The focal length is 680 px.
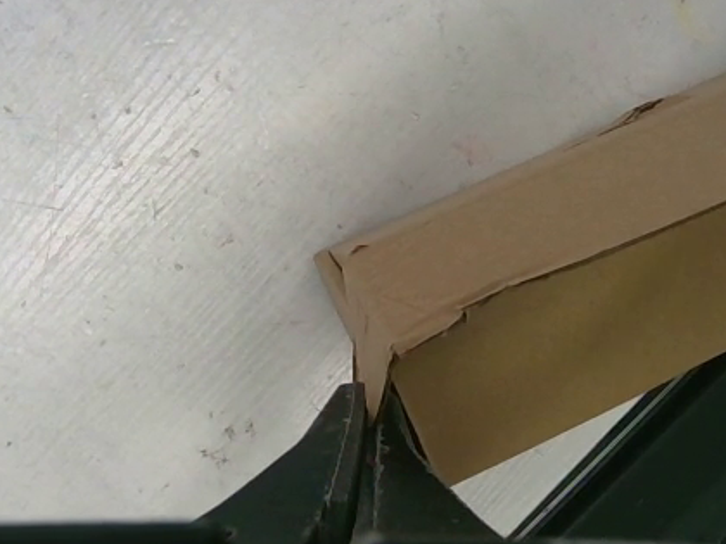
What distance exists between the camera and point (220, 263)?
0.244 m

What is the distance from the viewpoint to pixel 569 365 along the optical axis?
0.166 meters

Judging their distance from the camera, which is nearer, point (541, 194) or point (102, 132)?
point (541, 194)

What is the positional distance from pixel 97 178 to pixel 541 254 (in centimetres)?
16.2

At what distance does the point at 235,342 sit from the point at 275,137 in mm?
74

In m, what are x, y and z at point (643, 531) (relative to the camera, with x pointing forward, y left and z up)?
(0.283, -0.123, -0.113)

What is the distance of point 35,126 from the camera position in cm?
22.9

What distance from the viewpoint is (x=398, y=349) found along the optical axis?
117 millimetres

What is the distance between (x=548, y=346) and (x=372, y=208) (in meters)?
0.103

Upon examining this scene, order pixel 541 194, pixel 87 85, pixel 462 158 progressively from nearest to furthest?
pixel 541 194
pixel 87 85
pixel 462 158

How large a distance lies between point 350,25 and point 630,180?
0.416ft

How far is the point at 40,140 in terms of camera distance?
230mm

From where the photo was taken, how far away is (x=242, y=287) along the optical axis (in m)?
0.246

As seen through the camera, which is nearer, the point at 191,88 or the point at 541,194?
the point at 541,194

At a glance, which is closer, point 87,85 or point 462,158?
point 87,85

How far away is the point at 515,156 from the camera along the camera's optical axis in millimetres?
254

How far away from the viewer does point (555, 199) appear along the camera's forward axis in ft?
0.492

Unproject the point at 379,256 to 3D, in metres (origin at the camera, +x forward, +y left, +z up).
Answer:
(0.153, -0.004, 0.003)

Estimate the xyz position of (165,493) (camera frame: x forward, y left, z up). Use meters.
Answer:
(0.253, 0.075, -0.083)

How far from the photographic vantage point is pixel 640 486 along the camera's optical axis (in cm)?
28.0

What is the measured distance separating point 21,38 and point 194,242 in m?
0.082

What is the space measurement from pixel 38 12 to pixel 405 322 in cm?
17.5

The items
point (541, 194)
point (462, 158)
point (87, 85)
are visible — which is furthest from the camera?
point (462, 158)
